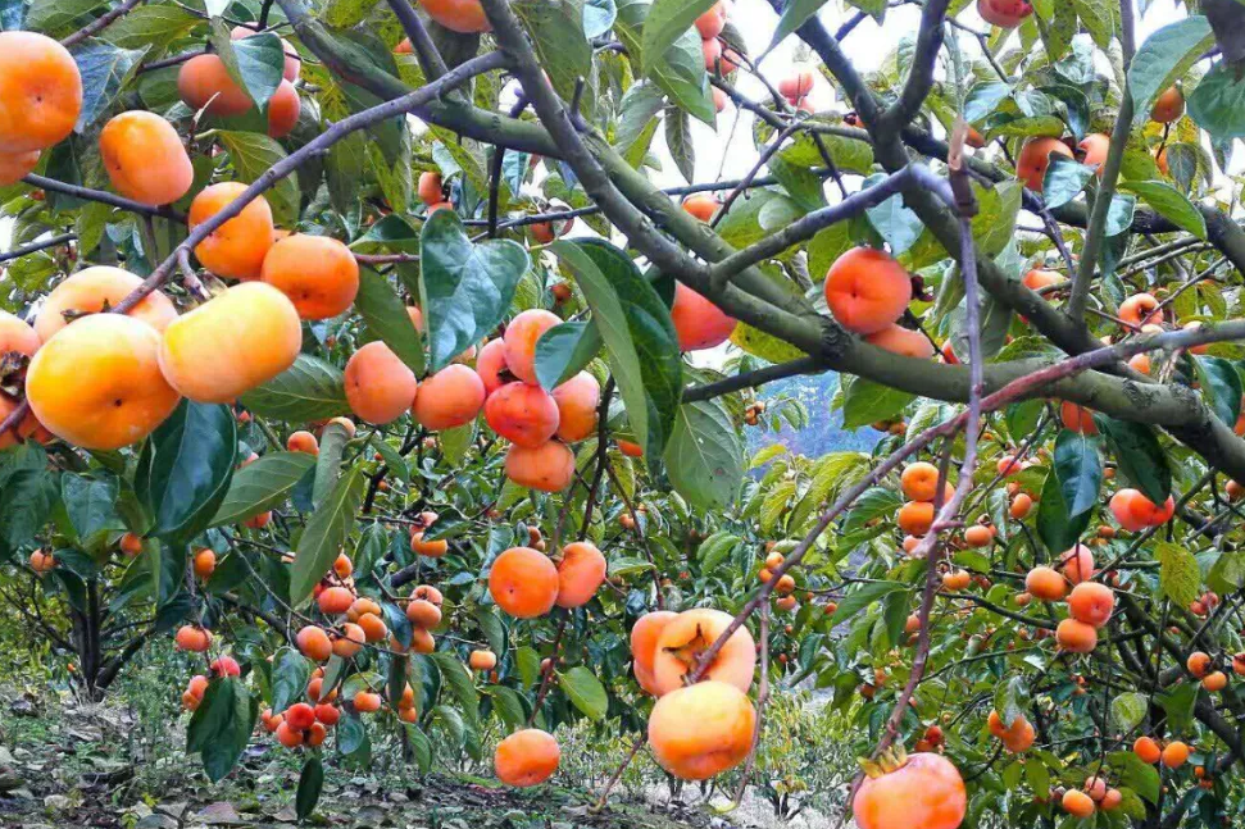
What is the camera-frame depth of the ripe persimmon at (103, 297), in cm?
74.5
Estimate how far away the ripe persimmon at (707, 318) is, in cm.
120.3
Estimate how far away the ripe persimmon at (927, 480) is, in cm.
288.5
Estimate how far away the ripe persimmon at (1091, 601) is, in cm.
284.8
